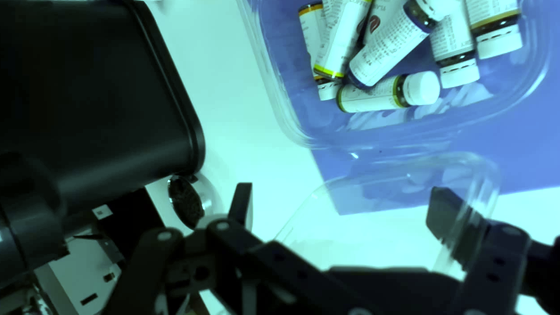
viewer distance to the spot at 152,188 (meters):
0.657
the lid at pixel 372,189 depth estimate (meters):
0.319
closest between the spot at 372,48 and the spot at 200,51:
spot at 372,48
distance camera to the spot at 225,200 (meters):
0.500
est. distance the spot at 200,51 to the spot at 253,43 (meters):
0.097
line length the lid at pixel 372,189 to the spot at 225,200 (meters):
0.253
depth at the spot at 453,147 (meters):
0.256
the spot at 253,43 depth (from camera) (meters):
0.352
